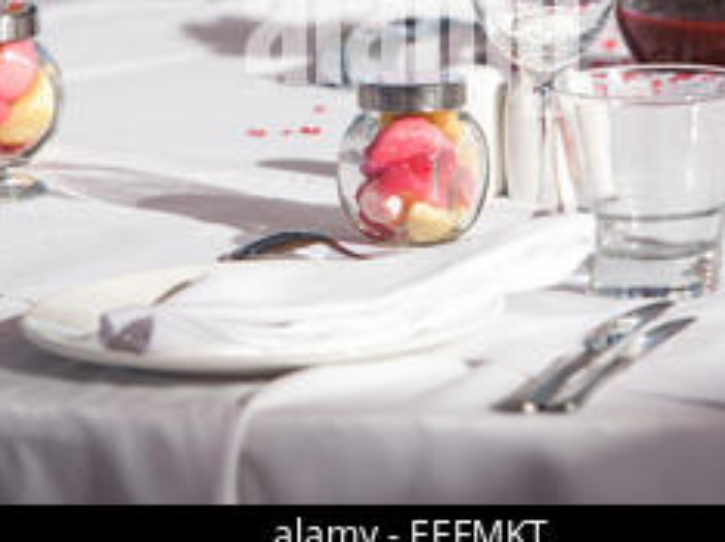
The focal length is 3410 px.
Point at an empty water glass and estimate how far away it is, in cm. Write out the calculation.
Pixel: (652, 171)
Edges: (649, 66), (661, 295)
Size in the image = sqrt((661 - 649)**2 + (295 - 66)**2) = 229 px
Real size ~ 9.2 cm
Distance from the camera = focal length * real size / size in the image = 3410 * 9.2 / 229 = 137.0 cm
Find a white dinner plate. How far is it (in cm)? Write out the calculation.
Pixel: (221, 357)
Edges: (23, 320), (481, 326)
Size in the image = sqrt((481 - 23)**2 + (326 - 320)**2) = 458 px
Real size ~ 17.8 cm
Distance from the camera = focal length * real size / size in the image = 3410 * 17.8 / 458 = 132.5 cm
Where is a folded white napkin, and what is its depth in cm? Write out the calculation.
Pixel: (354, 295)
Edges: (100, 339), (590, 246)
Size in the image = sqrt((590 - 100)**2 + (339 - 246)**2) = 499 px
Real size ~ 19.2 cm
Distance from the camera = focal length * real size / size in the image = 3410 * 19.2 / 499 = 131.2 cm
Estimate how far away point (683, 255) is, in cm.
138.2
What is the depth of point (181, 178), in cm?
162.3
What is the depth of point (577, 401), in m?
1.253
